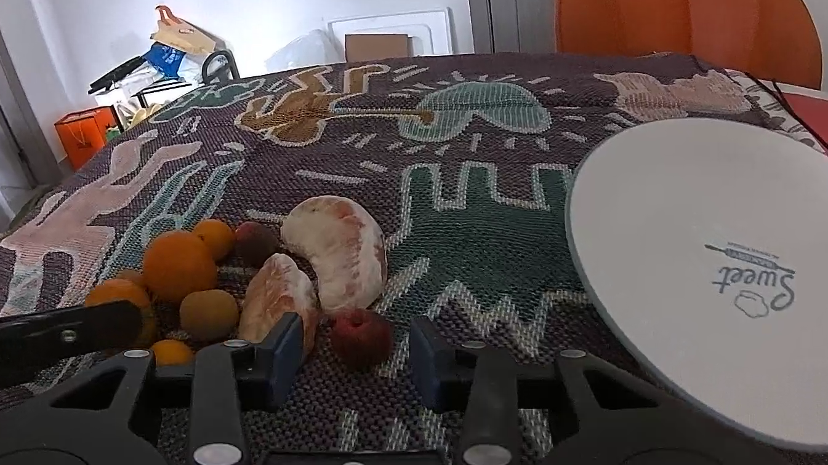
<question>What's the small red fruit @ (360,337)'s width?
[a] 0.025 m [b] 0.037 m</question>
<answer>a</answer>
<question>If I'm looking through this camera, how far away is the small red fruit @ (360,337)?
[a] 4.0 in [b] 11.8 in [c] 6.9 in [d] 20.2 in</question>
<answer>c</answer>
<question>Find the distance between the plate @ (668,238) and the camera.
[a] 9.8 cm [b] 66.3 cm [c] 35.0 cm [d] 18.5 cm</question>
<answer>d</answer>
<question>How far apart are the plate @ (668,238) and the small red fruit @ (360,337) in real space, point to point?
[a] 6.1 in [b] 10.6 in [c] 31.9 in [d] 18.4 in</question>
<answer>a</answer>
